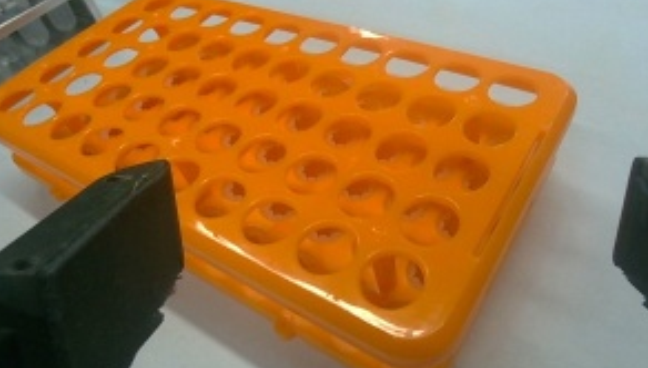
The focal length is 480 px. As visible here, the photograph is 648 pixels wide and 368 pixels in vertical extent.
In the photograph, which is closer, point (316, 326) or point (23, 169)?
point (316, 326)

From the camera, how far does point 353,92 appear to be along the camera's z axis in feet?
0.624

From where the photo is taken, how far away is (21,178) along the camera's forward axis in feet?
0.896

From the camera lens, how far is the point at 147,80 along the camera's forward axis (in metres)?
0.223

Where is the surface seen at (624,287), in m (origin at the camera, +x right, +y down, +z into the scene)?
(0.108, 0.037, 0.164)

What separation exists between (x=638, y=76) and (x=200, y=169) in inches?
8.53

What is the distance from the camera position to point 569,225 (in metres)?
0.185

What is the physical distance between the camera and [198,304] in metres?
0.196

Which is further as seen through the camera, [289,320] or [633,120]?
[633,120]

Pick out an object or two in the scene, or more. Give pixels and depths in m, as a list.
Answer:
- empty orange rack (282, 160): 0.172 m

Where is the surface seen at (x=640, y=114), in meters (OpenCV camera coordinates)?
(0.149, -0.033, 0.215)

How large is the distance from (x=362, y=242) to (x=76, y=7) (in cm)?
30.5

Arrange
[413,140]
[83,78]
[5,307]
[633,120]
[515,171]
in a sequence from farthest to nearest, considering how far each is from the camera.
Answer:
[83,78]
[633,120]
[413,140]
[515,171]
[5,307]

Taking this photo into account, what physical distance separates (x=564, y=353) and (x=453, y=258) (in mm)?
60

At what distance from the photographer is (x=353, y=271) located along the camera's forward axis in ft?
0.445

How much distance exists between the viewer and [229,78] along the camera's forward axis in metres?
0.213

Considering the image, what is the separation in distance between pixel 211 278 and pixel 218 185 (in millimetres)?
34

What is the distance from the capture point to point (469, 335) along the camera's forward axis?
0.164 meters
